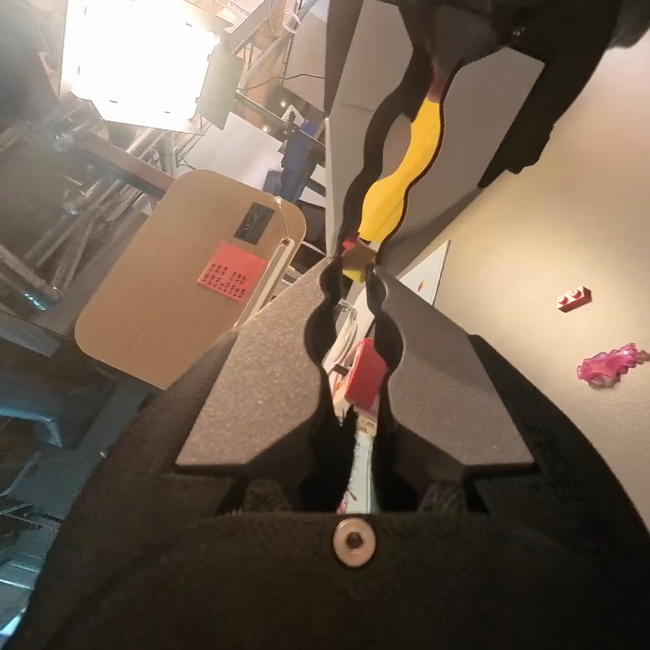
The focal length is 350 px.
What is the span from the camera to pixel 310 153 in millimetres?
2303

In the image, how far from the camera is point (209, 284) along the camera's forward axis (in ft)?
1.828

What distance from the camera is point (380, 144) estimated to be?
0.461 ft

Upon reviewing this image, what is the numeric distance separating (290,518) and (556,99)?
134mm

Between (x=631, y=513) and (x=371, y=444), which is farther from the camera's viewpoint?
(x=371, y=444)

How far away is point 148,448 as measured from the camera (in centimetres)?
7.2

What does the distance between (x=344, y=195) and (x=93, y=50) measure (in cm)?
82.8

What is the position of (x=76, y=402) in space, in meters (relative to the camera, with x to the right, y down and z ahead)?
(-3.211, 0.990, 5.105)

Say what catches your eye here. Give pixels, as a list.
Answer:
- yellow bin [399,190]

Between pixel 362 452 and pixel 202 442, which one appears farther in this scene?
pixel 362 452

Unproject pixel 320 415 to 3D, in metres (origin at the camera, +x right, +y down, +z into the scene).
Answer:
(0.000, 0.018, 0.075)

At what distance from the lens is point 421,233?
13.4 cm

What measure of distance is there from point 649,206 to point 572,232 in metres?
0.045

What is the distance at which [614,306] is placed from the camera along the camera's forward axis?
0.157 meters

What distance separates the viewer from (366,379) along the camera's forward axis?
0.631 ft

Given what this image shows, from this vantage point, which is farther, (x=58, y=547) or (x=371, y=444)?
(x=371, y=444)

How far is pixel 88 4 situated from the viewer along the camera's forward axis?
2.021 ft

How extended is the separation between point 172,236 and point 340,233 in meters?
0.505
